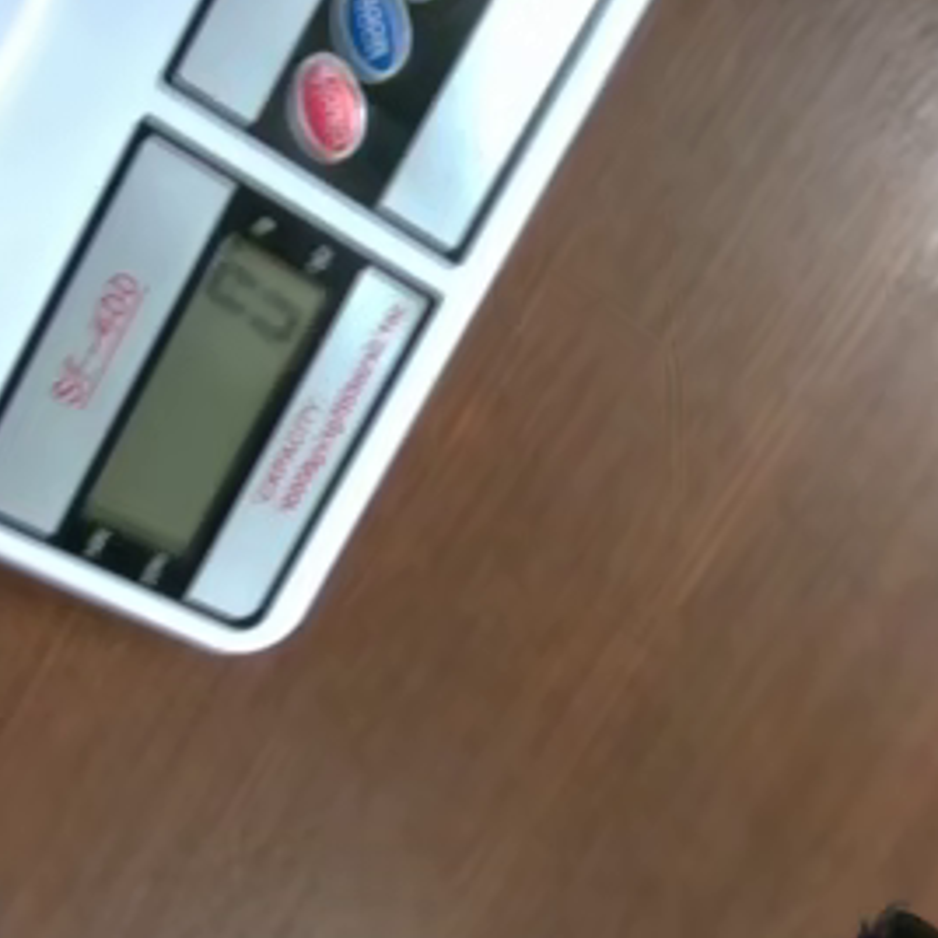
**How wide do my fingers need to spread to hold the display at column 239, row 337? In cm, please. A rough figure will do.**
2 cm

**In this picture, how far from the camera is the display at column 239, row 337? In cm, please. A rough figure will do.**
19 cm

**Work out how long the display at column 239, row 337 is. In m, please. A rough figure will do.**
0.05 m

